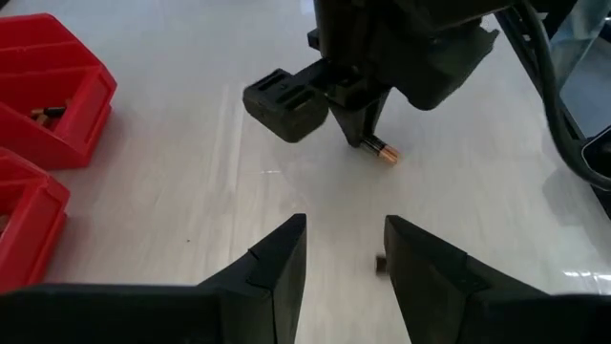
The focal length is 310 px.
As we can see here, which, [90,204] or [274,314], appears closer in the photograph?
[274,314]

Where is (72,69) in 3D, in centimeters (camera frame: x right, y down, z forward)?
(-23.1, -10.4, 29.9)

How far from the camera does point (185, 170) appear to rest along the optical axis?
0.952 feet

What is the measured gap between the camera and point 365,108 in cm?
23.6

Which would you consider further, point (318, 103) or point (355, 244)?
point (355, 244)

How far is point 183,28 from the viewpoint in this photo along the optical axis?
0.418 meters

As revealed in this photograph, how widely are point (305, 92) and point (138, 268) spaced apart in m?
0.188

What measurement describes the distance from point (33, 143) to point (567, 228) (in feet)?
1.428

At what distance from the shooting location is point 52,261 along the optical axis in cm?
24.9

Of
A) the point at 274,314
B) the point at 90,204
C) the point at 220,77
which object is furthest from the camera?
the point at 220,77

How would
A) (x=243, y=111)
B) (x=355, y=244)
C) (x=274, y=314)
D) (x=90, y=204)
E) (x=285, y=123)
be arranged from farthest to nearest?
(x=243, y=111) → (x=90, y=204) → (x=355, y=244) → (x=285, y=123) → (x=274, y=314)

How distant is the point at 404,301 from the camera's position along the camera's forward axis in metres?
0.086

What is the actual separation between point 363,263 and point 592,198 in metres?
0.199

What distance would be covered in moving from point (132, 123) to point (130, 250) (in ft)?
0.480

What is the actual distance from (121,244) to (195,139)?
11.6 cm

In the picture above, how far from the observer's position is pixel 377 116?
10.49 inches

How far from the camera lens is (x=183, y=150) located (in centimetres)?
30.3

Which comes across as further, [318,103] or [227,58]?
[227,58]

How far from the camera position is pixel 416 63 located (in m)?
0.180

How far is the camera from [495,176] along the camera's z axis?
26.8 cm

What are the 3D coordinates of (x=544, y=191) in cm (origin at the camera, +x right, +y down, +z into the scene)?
(19.9, 1.3, 25.8)

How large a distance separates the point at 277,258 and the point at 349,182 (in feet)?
0.673

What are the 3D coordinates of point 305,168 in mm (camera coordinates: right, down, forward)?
(-2, -6, 284)
